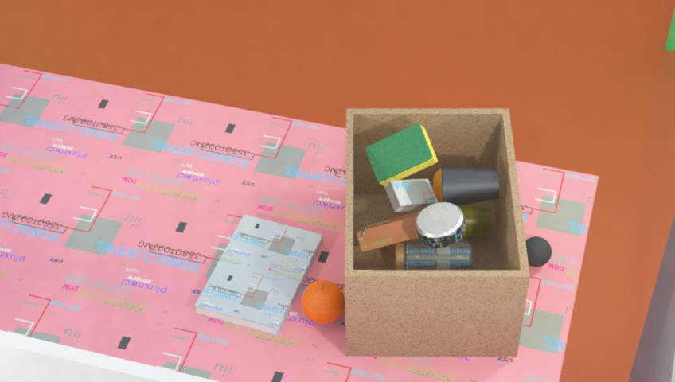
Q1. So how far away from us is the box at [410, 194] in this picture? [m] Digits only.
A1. 2.22

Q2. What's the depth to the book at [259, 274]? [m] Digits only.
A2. 2.27

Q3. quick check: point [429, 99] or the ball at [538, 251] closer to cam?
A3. ball at [538, 251]

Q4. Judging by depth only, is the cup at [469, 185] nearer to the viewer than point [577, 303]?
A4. yep

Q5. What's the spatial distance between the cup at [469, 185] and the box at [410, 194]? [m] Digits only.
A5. 0.11

